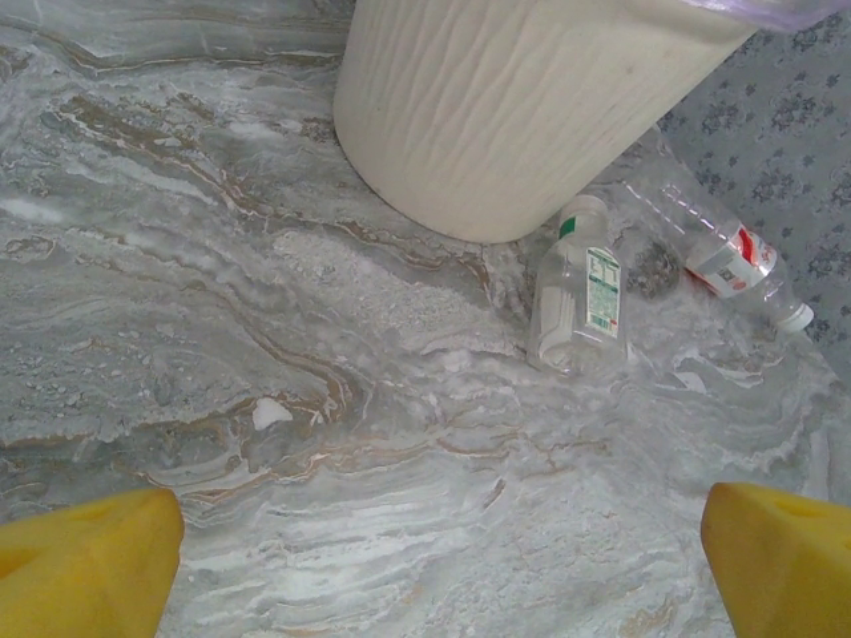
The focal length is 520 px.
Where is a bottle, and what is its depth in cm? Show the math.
Position in the image: (577, 338)
Endpoints: (536, 285), (620, 285)
Apparent size = 620 − 536 = 84 px
Actual size ≈ 6.1 cm
Depth = focal length × actual size ÷ apparent size = 520 × 6.1 ÷ 84 = 37.8 cm
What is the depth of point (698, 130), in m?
0.71
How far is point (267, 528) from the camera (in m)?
0.27
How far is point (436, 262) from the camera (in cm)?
40.3
